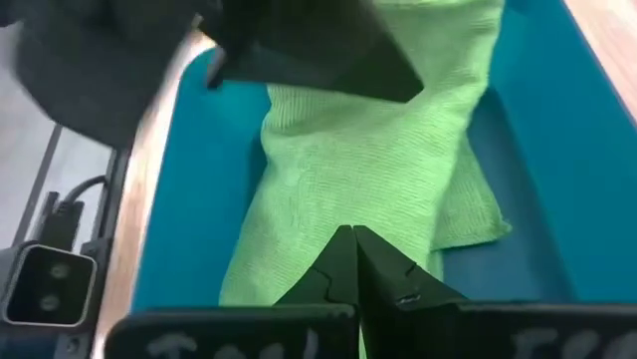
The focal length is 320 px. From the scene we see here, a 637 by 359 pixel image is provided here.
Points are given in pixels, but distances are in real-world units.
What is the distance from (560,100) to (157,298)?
19.3 centimetres

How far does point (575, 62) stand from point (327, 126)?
0.352ft

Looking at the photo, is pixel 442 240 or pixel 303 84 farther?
pixel 442 240

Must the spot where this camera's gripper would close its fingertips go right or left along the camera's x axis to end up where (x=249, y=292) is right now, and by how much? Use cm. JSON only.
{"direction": "left", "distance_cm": 4.6}

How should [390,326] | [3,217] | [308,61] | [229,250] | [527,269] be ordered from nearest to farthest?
1. [390,326]
2. [308,61]
3. [527,269]
4. [229,250]
5. [3,217]

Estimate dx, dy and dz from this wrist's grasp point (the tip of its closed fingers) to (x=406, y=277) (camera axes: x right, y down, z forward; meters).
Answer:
(0.008, 0.002, -0.040)

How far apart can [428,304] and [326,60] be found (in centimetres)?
8.0

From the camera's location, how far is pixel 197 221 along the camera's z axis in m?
0.164

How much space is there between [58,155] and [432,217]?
2329mm

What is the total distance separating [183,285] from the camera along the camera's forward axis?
0.486 ft

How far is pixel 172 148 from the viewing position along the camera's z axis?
0.525 ft

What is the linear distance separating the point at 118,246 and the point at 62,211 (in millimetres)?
43

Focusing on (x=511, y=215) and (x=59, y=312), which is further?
(x=59, y=312)

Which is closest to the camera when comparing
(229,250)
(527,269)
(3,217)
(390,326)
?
(390,326)

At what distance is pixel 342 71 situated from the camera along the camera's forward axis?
110 millimetres

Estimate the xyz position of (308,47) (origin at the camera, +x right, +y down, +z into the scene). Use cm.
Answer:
(-0.4, -4.2, 10.1)

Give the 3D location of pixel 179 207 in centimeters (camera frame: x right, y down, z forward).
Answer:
(-6.7, 1.3, 15.5)

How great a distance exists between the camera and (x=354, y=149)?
0.161m

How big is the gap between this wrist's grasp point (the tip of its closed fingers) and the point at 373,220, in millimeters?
45

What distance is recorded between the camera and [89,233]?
9.14 inches

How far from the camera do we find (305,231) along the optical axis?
16.0cm

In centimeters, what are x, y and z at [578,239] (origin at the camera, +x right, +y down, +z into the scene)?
(11.3, 2.5, 14.0)

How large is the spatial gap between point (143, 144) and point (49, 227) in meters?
0.088

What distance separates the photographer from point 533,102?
0.159m

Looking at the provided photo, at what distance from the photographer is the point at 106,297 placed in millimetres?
208

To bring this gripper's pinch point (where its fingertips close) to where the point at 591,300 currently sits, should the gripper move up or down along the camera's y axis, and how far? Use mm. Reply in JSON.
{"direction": "down", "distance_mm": 32}
